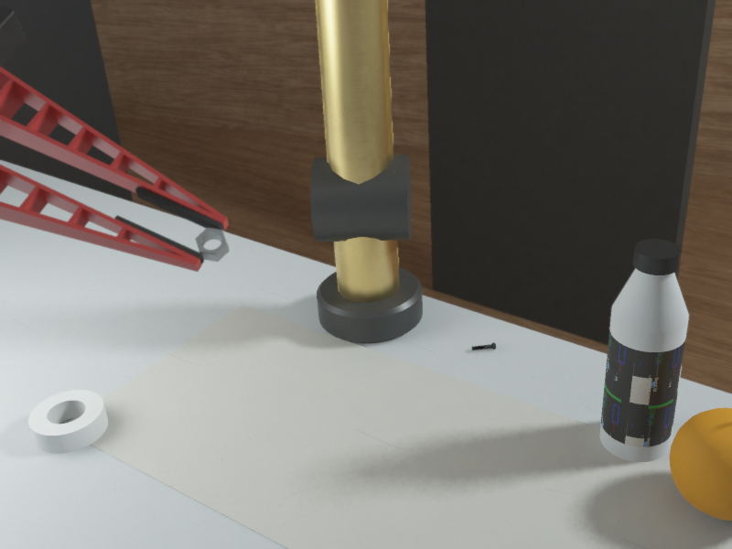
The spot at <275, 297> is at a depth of 90.0 cm.
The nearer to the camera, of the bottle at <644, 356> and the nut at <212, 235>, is the nut.
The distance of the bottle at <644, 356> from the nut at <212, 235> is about 41.0 cm.
